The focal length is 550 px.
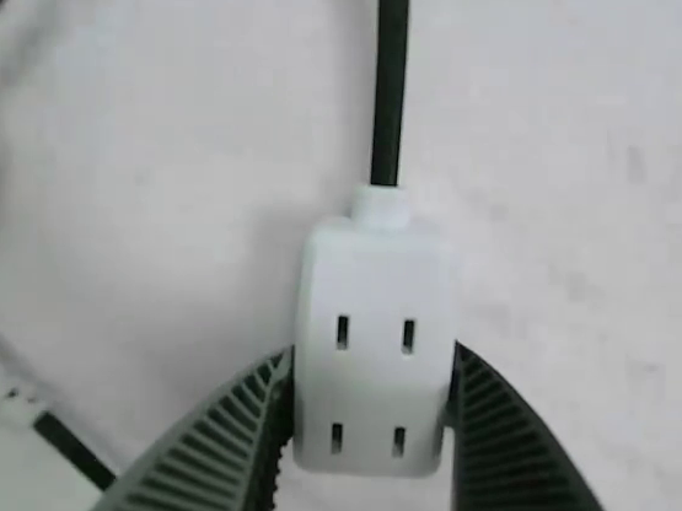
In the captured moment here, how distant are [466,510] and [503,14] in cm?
8.6

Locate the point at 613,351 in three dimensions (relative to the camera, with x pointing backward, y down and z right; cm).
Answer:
(-12.4, 2.2, 6.1)

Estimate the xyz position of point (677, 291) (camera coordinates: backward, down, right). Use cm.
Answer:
(-11.9, 0.8, 7.3)

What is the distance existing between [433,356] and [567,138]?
51mm

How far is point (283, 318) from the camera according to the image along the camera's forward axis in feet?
0.41

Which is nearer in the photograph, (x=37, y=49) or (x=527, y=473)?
(x=527, y=473)

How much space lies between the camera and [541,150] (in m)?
0.11

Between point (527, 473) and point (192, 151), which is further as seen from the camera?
point (192, 151)

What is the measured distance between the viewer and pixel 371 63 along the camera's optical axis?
108mm

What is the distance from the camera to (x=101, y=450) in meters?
0.14

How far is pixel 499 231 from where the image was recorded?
117mm

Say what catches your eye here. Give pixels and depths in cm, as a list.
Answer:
- white outlet block (370, 300): 10.2 cm

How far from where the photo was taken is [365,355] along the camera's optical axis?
0.10 m

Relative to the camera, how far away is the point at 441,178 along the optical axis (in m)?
0.11

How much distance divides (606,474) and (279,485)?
0.08 m

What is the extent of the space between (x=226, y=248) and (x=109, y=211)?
2.6 centimetres

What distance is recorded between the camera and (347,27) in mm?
106
